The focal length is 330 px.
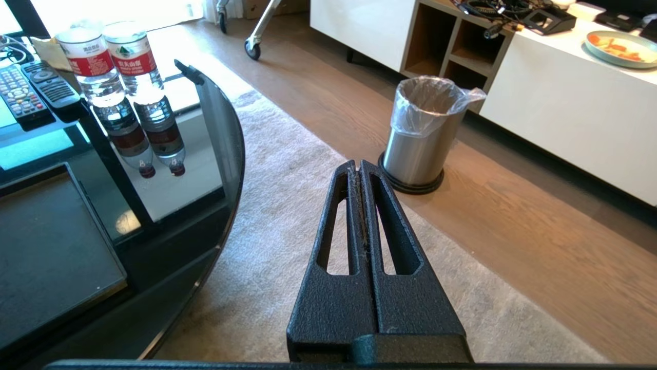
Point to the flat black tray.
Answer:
[45,242]

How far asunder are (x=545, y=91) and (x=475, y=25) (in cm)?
35.2

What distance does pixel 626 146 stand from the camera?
0.944 metres

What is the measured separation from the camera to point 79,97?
0.571m

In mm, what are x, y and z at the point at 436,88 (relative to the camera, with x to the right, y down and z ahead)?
(330, -317, 1025)

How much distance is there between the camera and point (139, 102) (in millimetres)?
576

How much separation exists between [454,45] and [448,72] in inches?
4.23

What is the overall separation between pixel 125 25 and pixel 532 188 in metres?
1.228

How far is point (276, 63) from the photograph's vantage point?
167.5 centimetres

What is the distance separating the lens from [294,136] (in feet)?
4.211

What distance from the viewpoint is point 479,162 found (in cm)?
123.6

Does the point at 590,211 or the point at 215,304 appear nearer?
the point at 215,304

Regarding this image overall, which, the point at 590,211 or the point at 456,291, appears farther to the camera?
the point at 590,211

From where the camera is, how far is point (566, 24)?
3.303ft

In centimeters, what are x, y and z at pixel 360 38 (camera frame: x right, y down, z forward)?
(14.7, -69.7, 152.9)

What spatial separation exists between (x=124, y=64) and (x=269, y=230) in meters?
0.572

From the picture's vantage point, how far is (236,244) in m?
0.948

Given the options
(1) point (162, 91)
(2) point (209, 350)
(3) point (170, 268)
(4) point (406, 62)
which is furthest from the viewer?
(4) point (406, 62)
